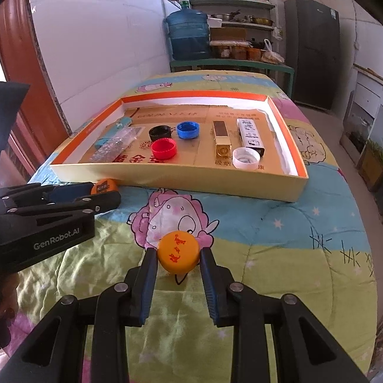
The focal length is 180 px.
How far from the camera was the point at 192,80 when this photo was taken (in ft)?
1.69

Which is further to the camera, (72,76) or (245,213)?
(72,76)

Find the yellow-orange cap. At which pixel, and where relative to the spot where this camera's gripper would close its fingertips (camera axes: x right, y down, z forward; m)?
(178, 251), offset (-0.001, -0.007, -0.011)

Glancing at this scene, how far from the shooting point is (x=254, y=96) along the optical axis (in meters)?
0.29

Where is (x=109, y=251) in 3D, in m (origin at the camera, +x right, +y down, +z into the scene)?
(-0.070, 0.051, 0.139)

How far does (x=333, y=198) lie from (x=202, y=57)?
118.8 centimetres

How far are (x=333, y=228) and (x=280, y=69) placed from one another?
3.889ft

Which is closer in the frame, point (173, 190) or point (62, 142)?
point (173, 190)

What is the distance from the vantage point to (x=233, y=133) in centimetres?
24.2

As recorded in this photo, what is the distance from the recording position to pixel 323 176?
7.17 inches

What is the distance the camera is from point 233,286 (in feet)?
0.25

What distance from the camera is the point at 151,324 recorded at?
0.320 ft

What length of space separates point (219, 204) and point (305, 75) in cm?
227.1

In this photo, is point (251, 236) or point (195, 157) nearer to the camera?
point (251, 236)

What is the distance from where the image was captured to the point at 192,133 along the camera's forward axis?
22.9cm

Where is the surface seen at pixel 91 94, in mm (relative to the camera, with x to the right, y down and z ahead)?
(-257, -265, 377)

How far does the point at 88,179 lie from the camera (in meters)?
0.19

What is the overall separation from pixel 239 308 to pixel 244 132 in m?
0.21
